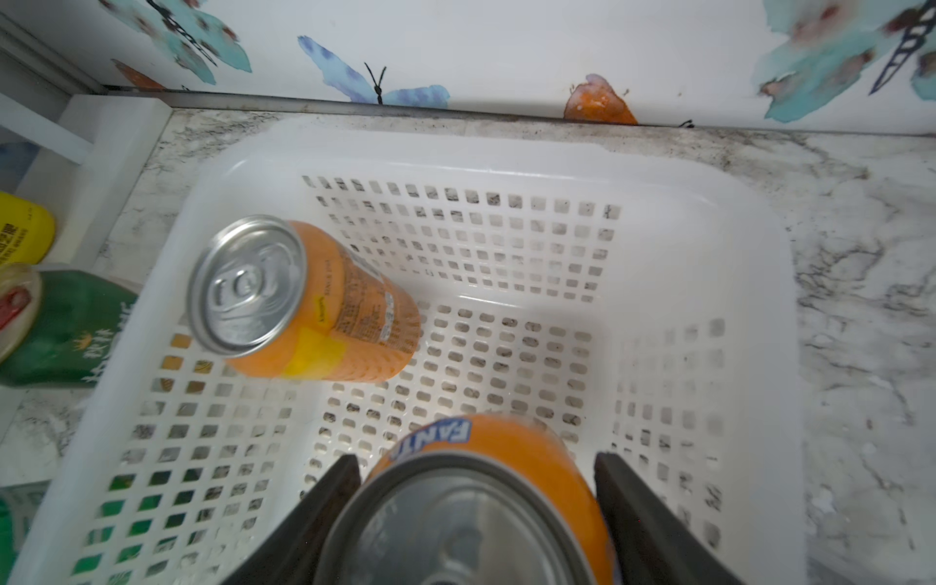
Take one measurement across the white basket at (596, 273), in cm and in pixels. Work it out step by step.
Real size ≈ 26.2 cm
Edges: (114, 355), (795, 355)
Size in the image = 795 − 114 = 681 px
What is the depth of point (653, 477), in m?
0.142
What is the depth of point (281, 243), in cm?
12.7
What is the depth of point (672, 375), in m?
0.141
